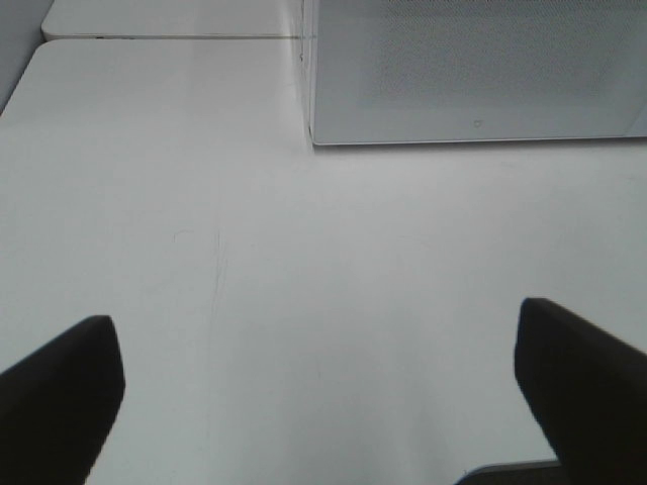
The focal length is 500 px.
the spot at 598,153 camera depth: 21.4 inches
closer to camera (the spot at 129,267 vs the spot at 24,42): The spot at 129,267
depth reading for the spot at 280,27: 27.6 inches
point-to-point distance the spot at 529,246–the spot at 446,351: 5.5 inches
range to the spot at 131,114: 22.4 inches
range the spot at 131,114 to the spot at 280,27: 10.0 inches
